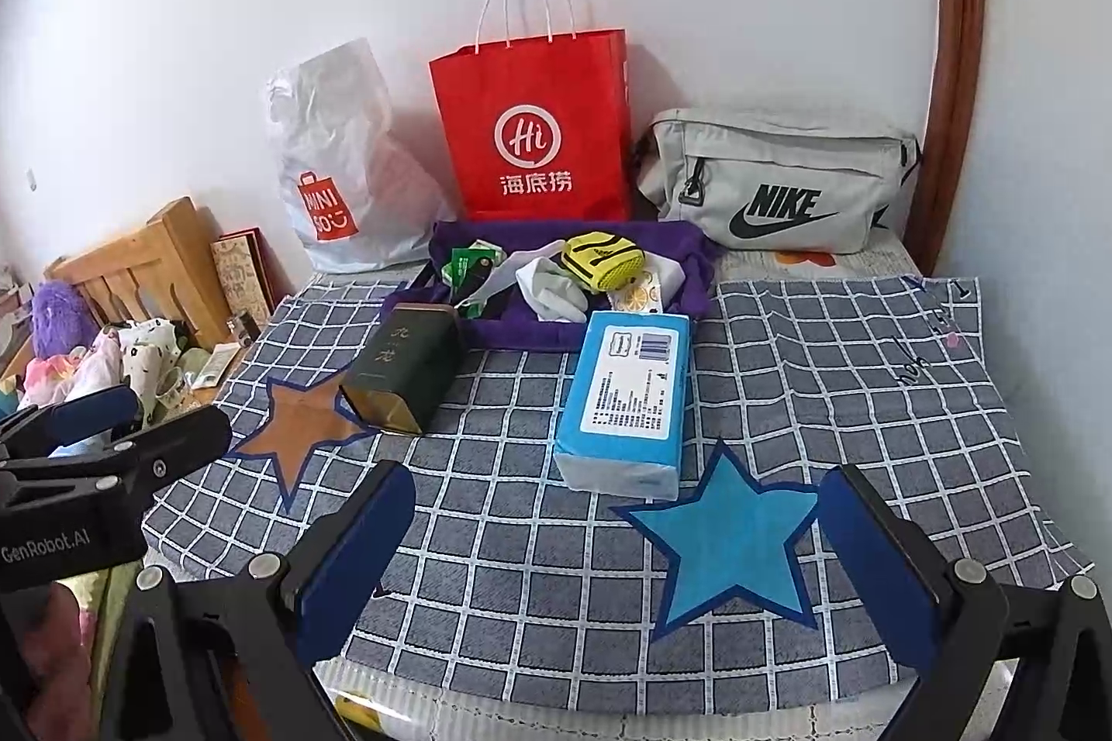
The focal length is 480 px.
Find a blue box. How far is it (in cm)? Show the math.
Location: (622, 422)
Opposite edges: (569, 398), (683, 408)
Size in the image = sqrt((683 - 569)**2 + (408 - 398)**2) = 114 px
Physical size ~ 8.7 cm
Depth = focal length * physical size / size in the image = 480 * 8.7 / 114 = 36.6 cm
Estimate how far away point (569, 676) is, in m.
0.250
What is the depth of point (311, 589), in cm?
6.1
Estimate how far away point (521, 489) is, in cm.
36.6
